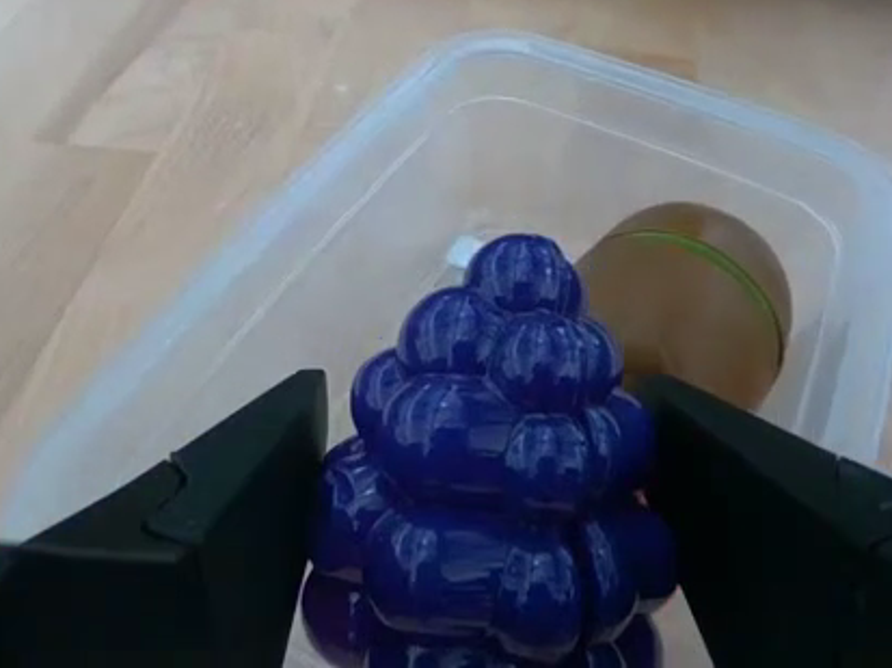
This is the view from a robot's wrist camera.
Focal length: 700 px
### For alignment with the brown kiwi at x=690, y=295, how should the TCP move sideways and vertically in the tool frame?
Right by 46 millimeters, then up by 3 millimeters.

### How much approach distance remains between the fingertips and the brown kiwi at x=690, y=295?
41 millimeters.

